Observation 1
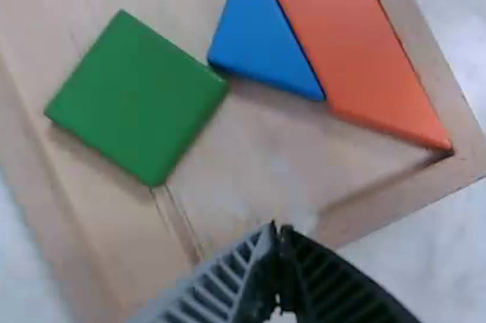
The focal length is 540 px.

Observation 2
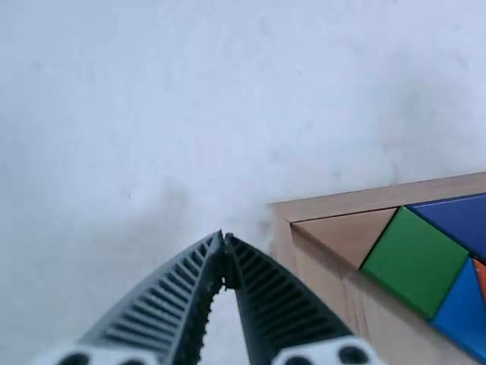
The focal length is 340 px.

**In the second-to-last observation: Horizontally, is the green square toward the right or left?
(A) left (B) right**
(A)

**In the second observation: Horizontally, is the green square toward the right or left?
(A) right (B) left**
(A)

